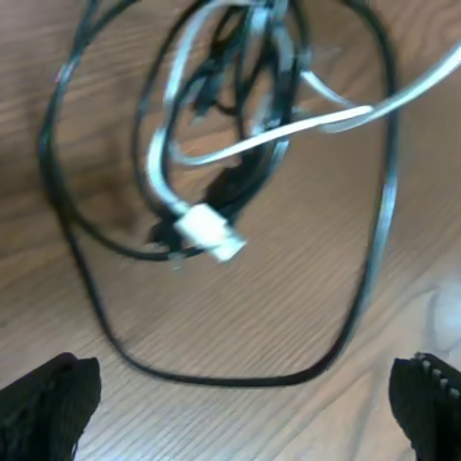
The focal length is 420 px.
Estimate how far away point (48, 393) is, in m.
0.08
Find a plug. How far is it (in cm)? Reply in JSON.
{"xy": [200, 226], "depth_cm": 16.4}
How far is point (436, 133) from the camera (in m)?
0.42
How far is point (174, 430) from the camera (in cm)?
22.4
